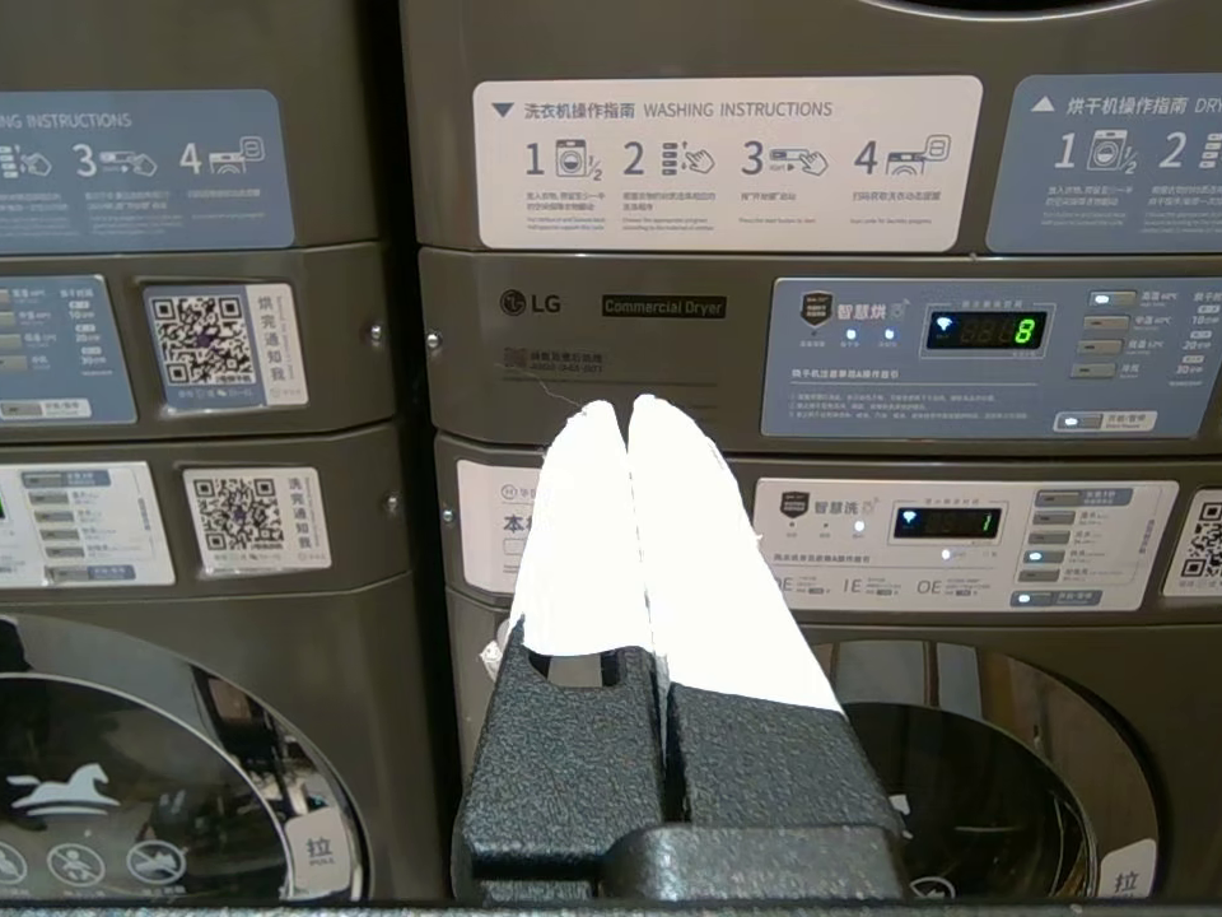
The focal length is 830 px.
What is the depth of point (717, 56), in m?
0.453
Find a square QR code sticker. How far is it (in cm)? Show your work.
Location: (256, 504)
Endpoints: (195, 524), (323, 513)
Apparent span = sqrt((323 - 195)^2 + (524 - 513)^2) = 128 px
Real span: about 9.6 cm
Depth = focal length * real span / apparent span = 830 * 9.6 / 128 = 62.2 cm
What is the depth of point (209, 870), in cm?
78.2
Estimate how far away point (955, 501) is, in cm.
55.4
